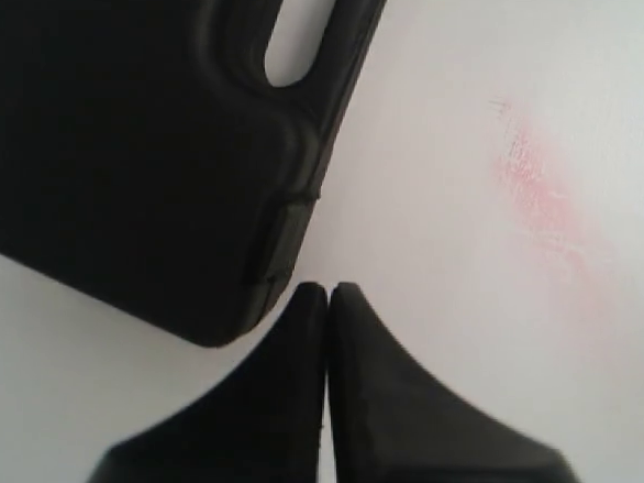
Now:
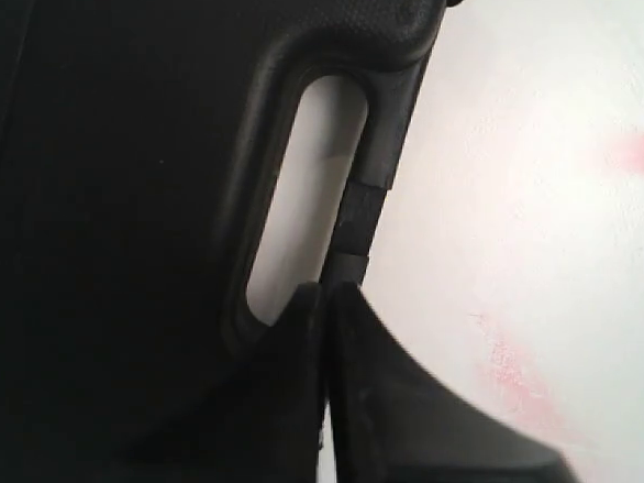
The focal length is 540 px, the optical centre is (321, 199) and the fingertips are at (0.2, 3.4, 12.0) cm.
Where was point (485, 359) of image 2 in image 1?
[502, 152]
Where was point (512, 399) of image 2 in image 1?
[527, 197]
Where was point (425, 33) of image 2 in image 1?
out of view
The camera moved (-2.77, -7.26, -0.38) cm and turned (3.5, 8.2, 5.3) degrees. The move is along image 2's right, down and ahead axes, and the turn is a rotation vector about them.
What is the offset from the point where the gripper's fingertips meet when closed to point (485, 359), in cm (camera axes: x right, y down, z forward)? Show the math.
Same point in image 1: (502, 152)
Lens distortion: small
Without the rotation = (502, 152) rotated by (-3.5, -8.2, -5.3) degrees = (416, 174)
Parallax in y = 174 - 359 = -185 px
Pixels from centre = 174 - 199 = -25 px
Depth = (focal length * move down - pixels from centre * move ahead) / parallax = (540 * (-7.26) - (-25) * (-0.38)) / (-185) = (-3920.4 - 9.5) / (-185) = -3929.9 / (-185) = 21.2 cm
Right of the camera = (x - centre x) * depth / focal length = (485 - 321) * 21.2 / 540 = 6.4 cm
Down from the camera = (y - centre y) * depth / focal length = (359 - 199) * 21.2 / 540 = 6.3 cm
Offset = (right, down, depth) - fingertips = (6.4, 6.3, 21.2) - (0.2, 3.4, 12.0) = (6.2, 2.9, 9.2) cm
Would the fingertips close on that exact spot? no
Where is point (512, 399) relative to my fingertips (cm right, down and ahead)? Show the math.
Same point in image 1: (527, 197)
Lens distortion: small
Without the rotation = (527, 197) rotated by (-3.5, -8.2, -5.3) degrees = (443, 215)
Parallax in y = 215 - 399 = -184 px
Pixels from centre = 215 - 199 = 16 px
Depth = (focal length * move down - pixels from centre * move ahead) / parallax = (540 * (-7.26) - 16 * (-0.38)) / (-184) = (-3920.4 - (-6.08)) / (-184) = -3914.32 / (-184) = 21.3 cm
Right of the camera = (x - centre x) * depth / focal length = (512 - 321) * 21.3 / 540 = 7.5 cm
Down from the camera = (y - centre y) * depth / focal length = (399 - 199) * 21.3 / 540 = 7.9 cm
Offset = (right, down, depth) - fingertips = (7.5, 7.9, 21.3) - (0.2, 3.4, 12.0) = (7.3, 4.5, 9.3) cm
Would the fingertips close on that exact spot? no
